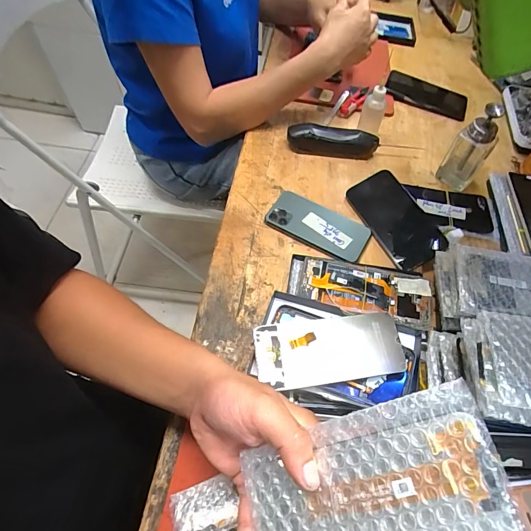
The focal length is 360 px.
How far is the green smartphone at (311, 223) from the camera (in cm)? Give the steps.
Opposite edges: (271, 206), (365, 248)
True span across the view ≈ 14.6 cm
Span in the image = √((365 - 271)² + (248 - 206)²) = 103 px
Depth = focal length · true span / span in the image = 360 · 14.6 / 103 = 51.0 cm
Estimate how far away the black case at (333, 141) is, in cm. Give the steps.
Opposite edges: (287, 135), (378, 147)
True span across the view ≈ 14.9 cm
Span in the image = √((378 - 287)² + (147 - 135)²) = 92 px
Depth = focal length · true span / span in the image = 360 · 14.9 / 92 = 58.3 cm
